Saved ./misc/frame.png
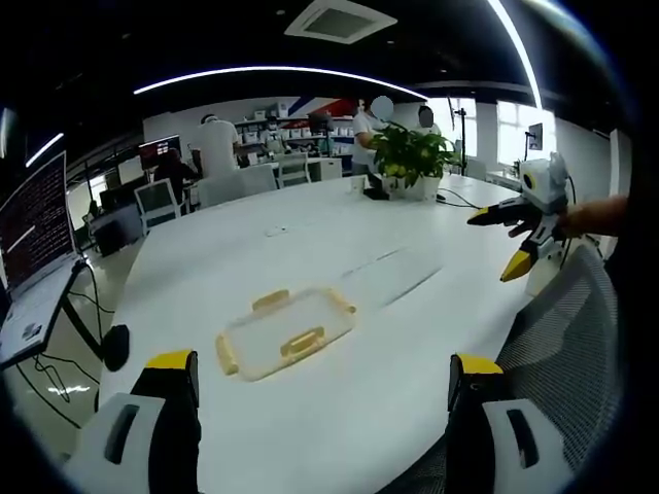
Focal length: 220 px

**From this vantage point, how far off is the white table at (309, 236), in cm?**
56.3

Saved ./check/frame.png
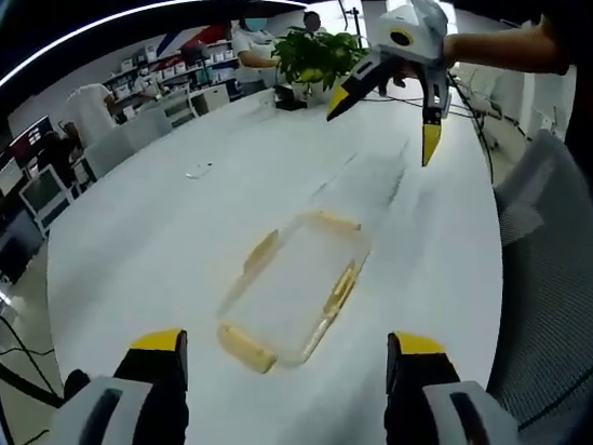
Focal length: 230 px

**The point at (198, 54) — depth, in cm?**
317.9

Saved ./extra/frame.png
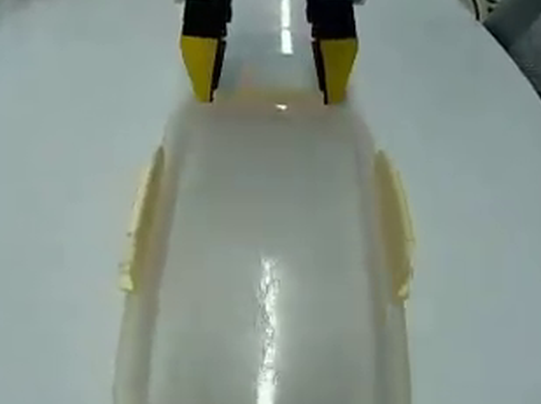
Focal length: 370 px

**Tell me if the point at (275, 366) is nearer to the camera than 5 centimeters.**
nope

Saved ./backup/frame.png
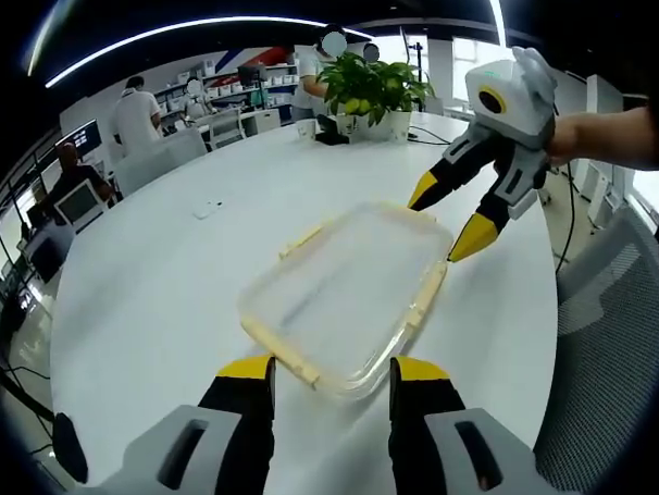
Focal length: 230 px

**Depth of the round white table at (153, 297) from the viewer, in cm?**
24.2

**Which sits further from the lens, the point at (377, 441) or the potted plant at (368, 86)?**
potted plant at (368, 86)

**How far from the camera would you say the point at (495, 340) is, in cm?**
16.9

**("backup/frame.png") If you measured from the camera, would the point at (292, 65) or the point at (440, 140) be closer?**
point at (440, 140)

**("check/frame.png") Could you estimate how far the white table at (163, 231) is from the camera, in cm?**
33.9

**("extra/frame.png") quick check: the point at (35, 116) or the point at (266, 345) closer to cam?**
point at (266, 345)

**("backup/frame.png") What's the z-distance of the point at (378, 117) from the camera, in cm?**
63.5

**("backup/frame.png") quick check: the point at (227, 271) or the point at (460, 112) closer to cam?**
point at (227, 271)

